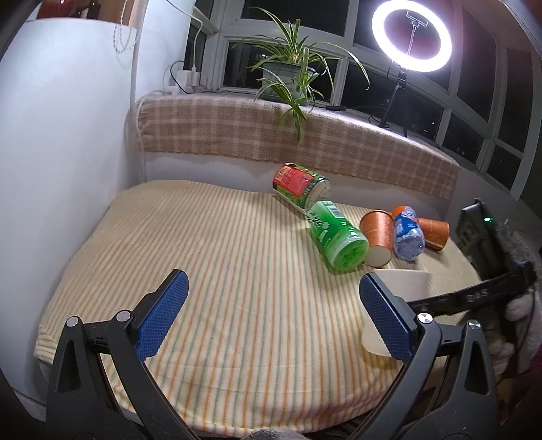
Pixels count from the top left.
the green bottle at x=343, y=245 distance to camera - 274 millimeters.
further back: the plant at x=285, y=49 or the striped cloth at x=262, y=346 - The plant.
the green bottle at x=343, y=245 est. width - 62 millimeters.
